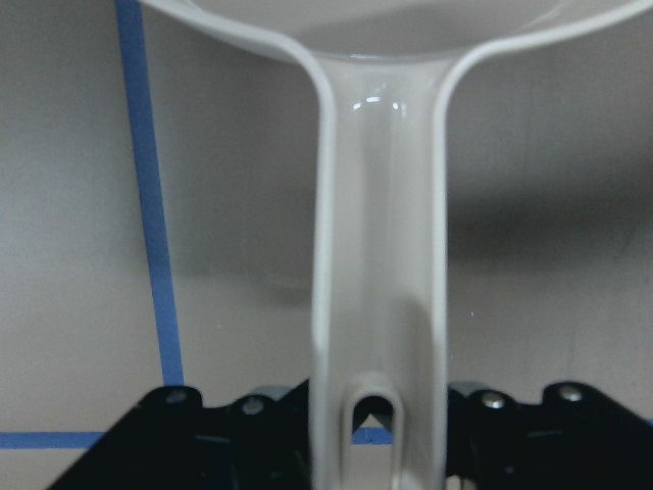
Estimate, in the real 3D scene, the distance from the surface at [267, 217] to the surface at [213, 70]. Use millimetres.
Looks like 62mm.

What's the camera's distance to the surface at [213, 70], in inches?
That's 7.4in.

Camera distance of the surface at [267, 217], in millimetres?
Maybe 204mm.

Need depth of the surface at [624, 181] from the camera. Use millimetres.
Approximately 202mm.

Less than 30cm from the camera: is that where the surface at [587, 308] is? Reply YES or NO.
YES

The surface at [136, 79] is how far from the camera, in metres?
Its depth is about 0.189m.

